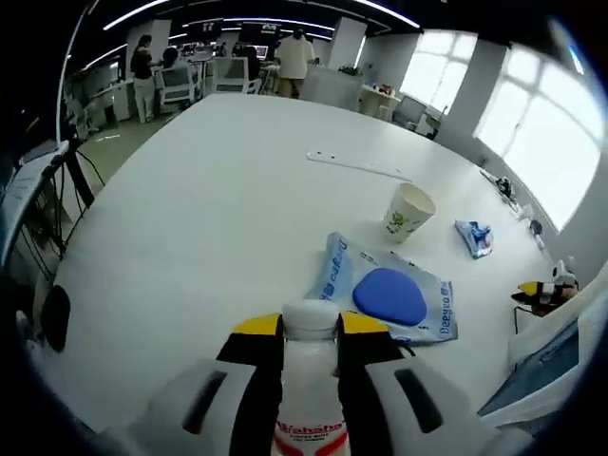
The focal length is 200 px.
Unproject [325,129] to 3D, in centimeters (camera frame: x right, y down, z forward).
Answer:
(4.9, -30.9, 59.5)

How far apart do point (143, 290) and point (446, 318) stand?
0.397m

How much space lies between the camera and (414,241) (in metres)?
0.330

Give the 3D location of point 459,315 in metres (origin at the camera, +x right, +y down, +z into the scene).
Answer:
(0.246, 0.149, 0.237)

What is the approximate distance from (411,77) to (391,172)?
4.377m

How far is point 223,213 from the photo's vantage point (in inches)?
10.97

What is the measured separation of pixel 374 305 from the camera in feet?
0.714

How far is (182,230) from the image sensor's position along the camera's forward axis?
24.1 centimetres

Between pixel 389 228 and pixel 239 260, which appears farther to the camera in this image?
pixel 389 228

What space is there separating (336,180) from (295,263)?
0.704ft

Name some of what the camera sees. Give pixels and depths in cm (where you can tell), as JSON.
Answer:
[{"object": "small blue tissue pack", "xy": [474, 236], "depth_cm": 35.3}, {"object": "blue lid", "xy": [389, 294], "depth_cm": 23.0}, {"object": "white table", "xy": [208, 199], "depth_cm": 29.1}, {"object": "paper cup", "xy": [405, 212], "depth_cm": 26.9}, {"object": "clear water bottle", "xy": [309, 379]}, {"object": "long white power strip", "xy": [359, 165], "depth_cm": 46.6}]

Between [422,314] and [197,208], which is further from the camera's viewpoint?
[197,208]

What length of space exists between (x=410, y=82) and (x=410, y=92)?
27.3 cm

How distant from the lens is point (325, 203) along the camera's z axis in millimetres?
341

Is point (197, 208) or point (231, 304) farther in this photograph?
point (197, 208)

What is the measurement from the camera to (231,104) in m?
0.644

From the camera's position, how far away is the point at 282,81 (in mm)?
2167

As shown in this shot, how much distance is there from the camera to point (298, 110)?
0.695m
